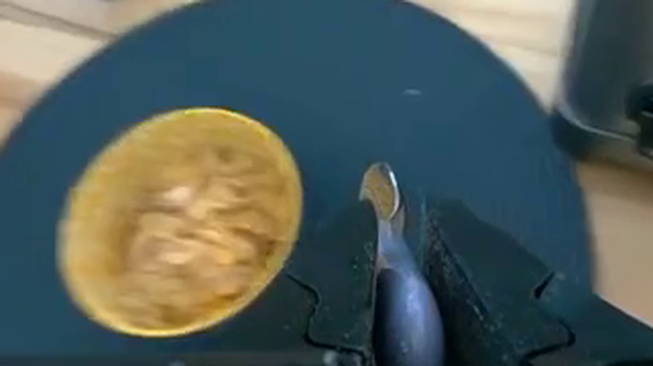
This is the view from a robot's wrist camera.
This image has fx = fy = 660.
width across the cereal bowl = 12.1 centimetres
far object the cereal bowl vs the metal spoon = the cereal bowl
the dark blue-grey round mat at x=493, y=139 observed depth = 37.0 centimetres
